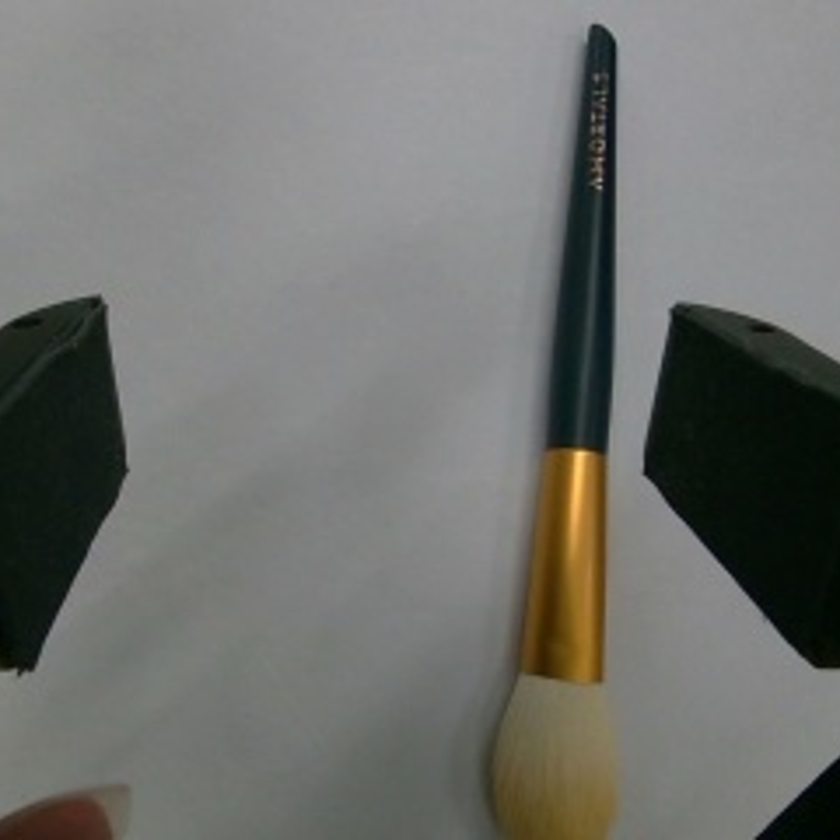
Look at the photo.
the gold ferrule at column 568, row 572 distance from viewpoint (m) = 0.16
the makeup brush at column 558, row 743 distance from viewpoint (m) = 0.15
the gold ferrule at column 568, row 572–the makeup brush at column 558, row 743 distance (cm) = 3
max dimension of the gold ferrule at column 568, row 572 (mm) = 48
